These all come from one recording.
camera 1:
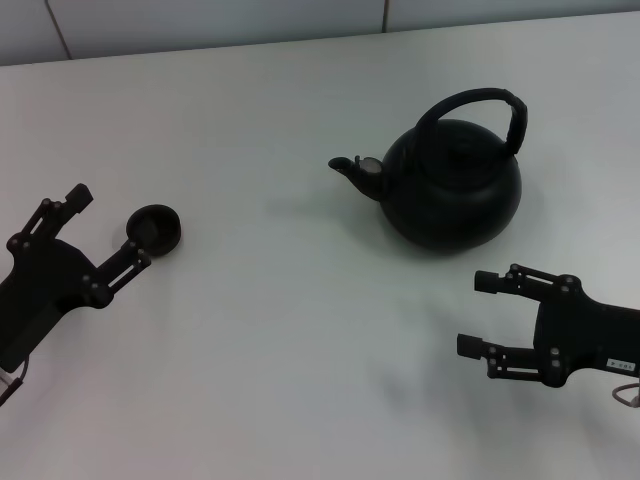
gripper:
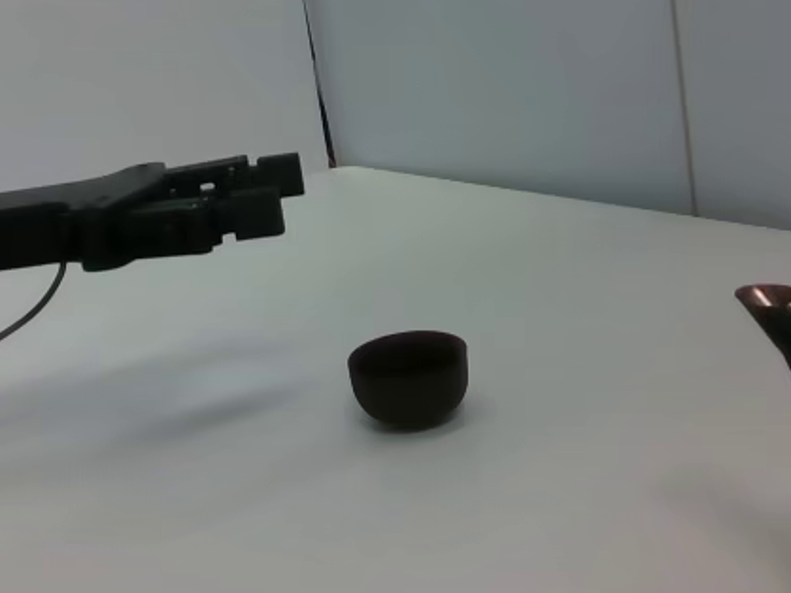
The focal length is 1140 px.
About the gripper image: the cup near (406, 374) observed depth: 47.6 cm.
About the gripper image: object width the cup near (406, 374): 4.8 cm.
